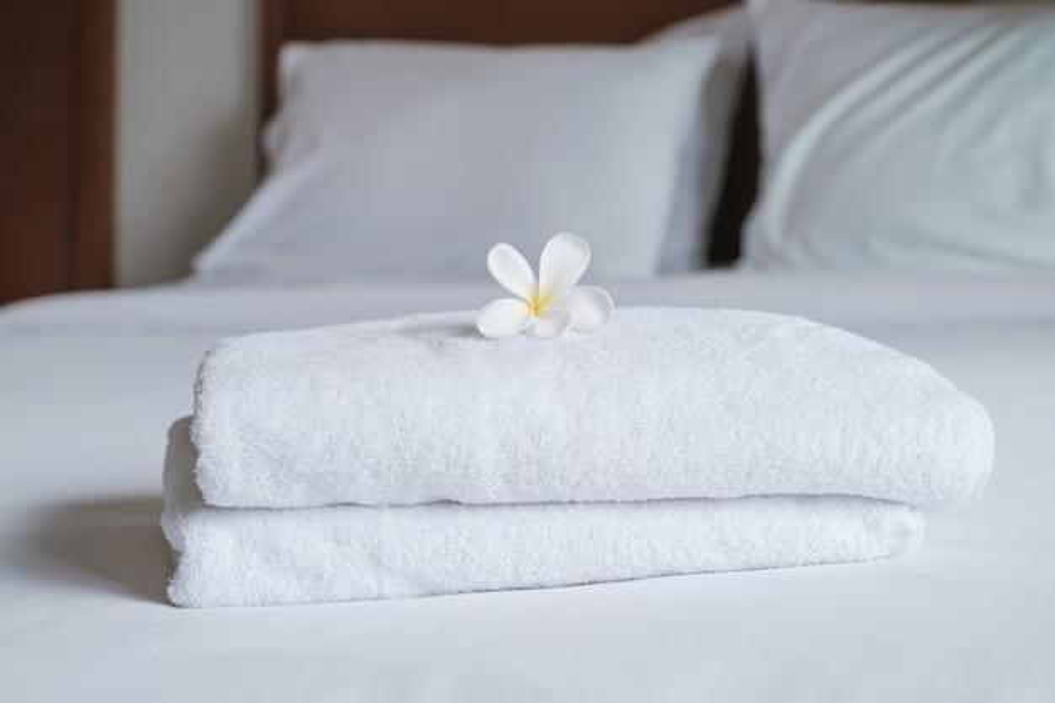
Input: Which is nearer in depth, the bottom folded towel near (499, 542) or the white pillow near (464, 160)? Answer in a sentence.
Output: The bottom folded towel is closer to the camera.
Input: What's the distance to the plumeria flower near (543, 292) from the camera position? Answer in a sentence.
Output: I'd say 115.9 cm.
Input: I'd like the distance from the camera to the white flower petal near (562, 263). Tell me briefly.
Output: Maybe 117.0 cm.
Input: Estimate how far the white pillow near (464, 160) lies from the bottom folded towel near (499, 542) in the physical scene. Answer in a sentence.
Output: It comes to 136.5 cm.
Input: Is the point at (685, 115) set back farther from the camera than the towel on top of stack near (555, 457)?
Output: Yes
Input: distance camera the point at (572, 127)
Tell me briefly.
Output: 239.0 cm or so.
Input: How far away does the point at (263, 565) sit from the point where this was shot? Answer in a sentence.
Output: It's 105.5 cm away.
